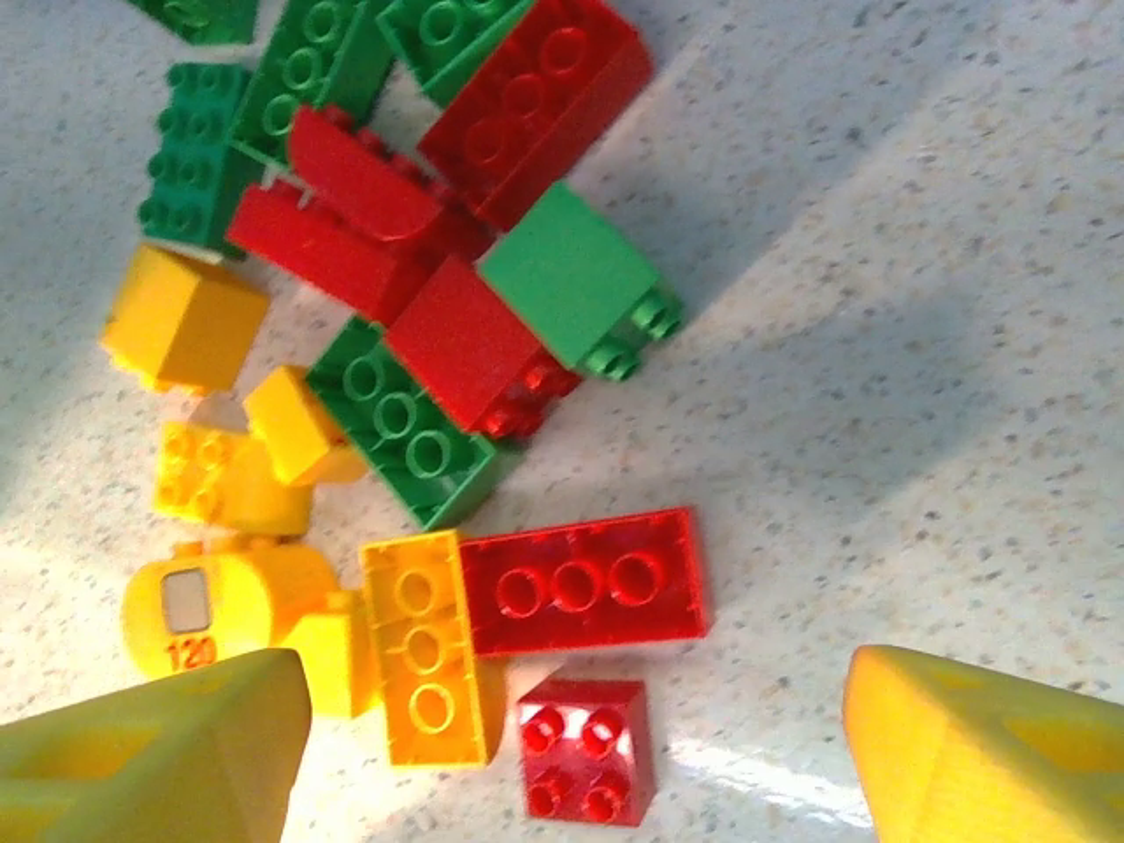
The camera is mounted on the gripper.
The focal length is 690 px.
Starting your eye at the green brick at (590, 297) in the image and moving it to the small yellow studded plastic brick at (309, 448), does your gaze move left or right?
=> Left
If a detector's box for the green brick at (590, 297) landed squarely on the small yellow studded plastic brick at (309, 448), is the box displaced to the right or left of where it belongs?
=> Left
